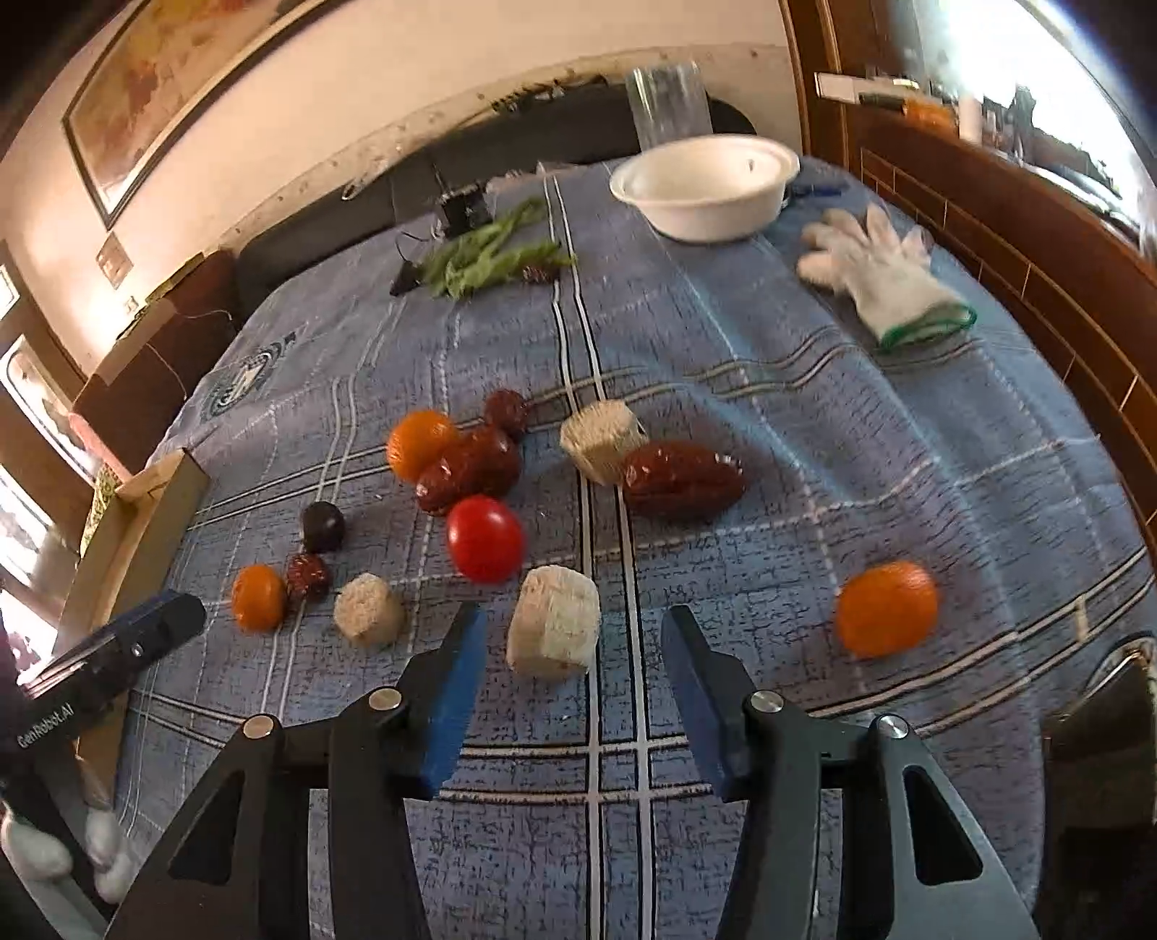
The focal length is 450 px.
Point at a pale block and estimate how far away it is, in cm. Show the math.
Pixel: (554, 631)
Opposite edges: (512, 615), (599, 630)
Apparent span = sqrt((599 - 512)**2 + (630 - 615)**2) = 88 px
Real span ~ 2.6 cm
Distance = focal length * real span / apparent span = 450 * 2.6 / 88 = 13.3 cm
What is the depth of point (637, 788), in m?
0.108
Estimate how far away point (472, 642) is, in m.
0.100
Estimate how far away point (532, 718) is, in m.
0.130
